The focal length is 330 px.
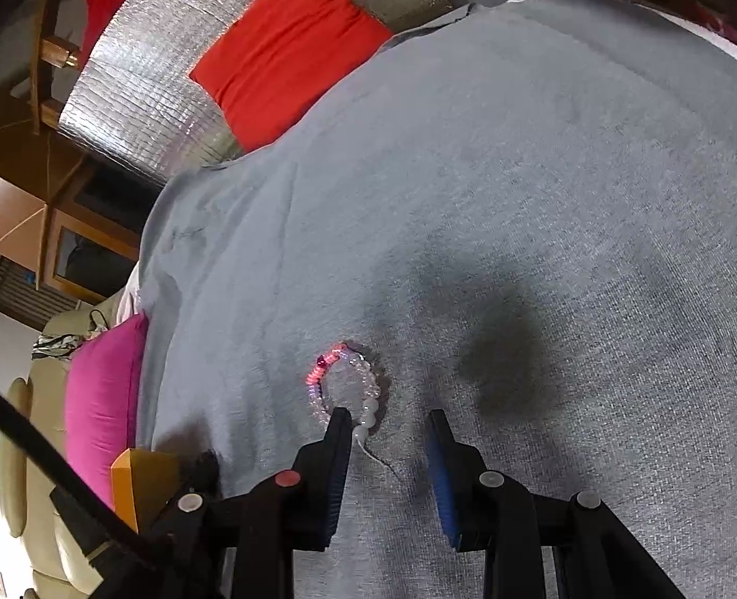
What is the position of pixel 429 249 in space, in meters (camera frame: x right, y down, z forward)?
(0.033, -0.028, 0.175)

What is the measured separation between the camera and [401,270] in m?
0.181

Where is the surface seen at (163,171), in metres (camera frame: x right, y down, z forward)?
(-0.637, -0.414, 0.812)

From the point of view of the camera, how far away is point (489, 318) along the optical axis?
139mm

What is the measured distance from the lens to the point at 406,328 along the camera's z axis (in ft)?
0.535

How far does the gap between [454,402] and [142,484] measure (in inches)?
12.36

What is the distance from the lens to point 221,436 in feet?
0.818

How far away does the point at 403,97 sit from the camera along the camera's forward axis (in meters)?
0.276

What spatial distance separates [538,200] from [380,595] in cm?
21.3

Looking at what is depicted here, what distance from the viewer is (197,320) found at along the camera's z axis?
0.381 metres

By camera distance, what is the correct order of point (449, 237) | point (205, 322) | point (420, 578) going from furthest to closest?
1. point (205, 322)
2. point (449, 237)
3. point (420, 578)

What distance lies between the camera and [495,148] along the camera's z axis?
0.578ft

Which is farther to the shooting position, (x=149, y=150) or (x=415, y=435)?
(x=149, y=150)

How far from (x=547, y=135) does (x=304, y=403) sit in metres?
0.220

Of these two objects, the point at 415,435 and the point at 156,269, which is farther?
the point at 156,269

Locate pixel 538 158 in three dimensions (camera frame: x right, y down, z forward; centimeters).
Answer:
(9.4, -8.2, 15.4)

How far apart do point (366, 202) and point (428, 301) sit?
0.104 m

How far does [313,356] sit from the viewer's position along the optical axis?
200 mm

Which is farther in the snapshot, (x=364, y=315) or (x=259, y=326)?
(x=259, y=326)

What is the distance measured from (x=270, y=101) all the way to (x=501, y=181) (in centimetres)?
57.7

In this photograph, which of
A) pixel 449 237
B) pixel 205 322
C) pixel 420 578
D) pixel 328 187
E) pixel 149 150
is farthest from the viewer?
pixel 149 150

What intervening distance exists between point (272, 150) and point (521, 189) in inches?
17.01

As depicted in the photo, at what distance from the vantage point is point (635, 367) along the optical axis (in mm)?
91
